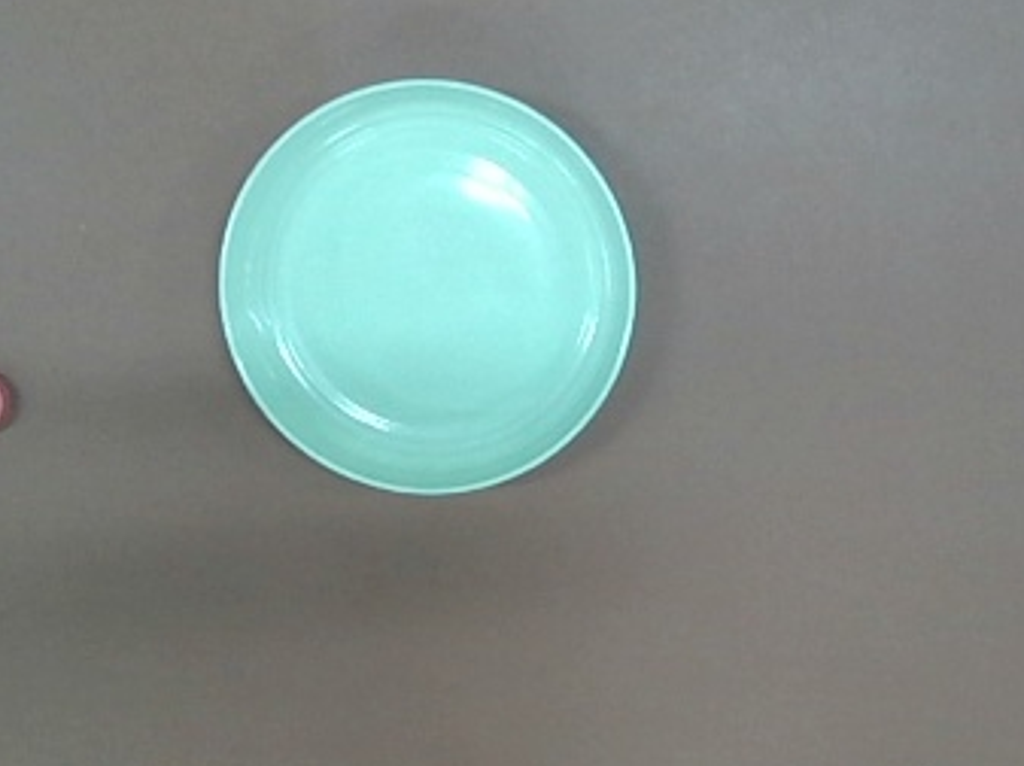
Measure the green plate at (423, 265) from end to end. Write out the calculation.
Real span ≈ 19.8 cm
Endpoints: (279, 139), (573, 434)
Span in the image = √((573 - 279)² + (434 - 139)²) = 416 px
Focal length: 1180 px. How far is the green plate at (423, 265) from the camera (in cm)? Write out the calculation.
Depth = focal length × real span / span in the image = 1180 × 19.8 / 416 = 56.2 cm
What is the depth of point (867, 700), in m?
0.622
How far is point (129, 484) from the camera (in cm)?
59.8
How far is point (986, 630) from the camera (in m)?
0.618
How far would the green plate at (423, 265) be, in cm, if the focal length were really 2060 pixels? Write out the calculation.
Depth = focal length × real span / span in the image = 2060 × 19.8 / 416 = 98.0 cm
